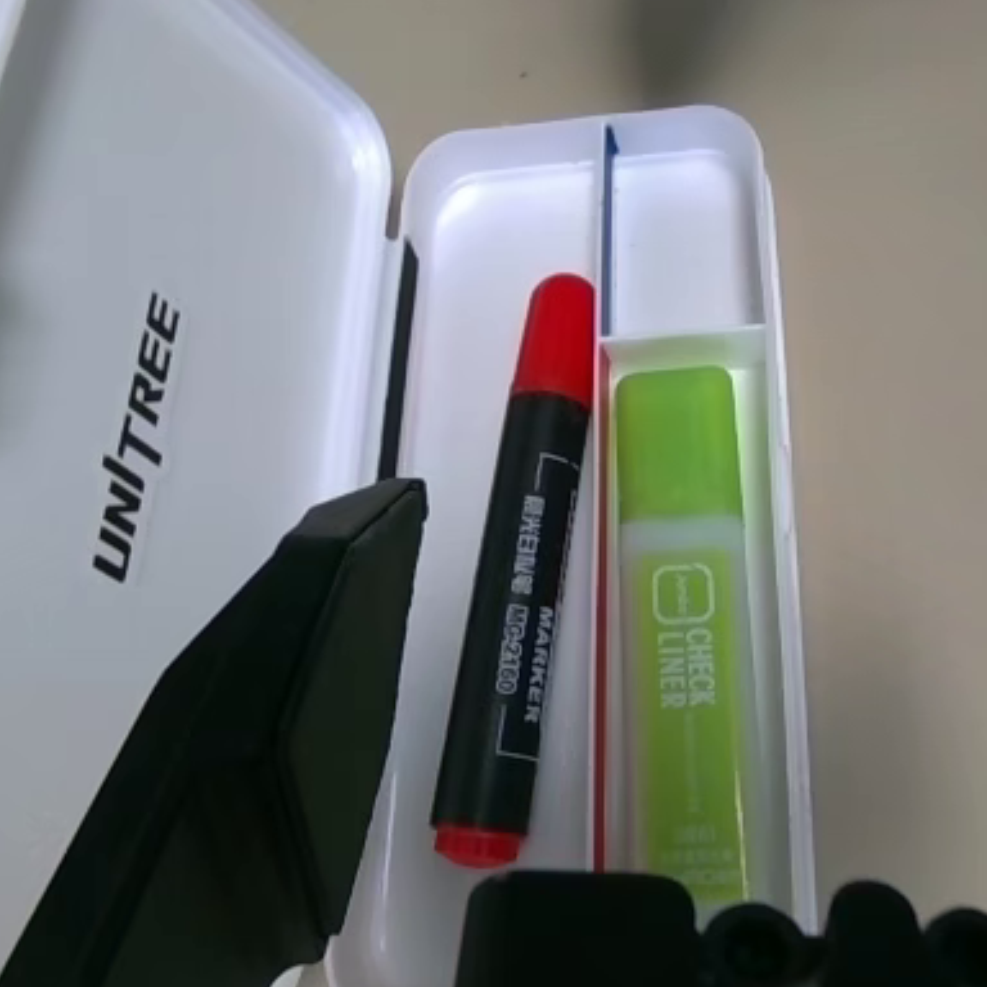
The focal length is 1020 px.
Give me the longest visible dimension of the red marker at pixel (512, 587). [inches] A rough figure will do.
5 in
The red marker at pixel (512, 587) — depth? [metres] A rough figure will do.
0.20 m
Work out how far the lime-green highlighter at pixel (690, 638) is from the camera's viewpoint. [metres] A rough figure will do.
0.19 m
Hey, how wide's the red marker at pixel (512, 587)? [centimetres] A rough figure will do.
2 cm
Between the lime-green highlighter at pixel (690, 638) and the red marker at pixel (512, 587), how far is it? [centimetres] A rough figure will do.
4 cm
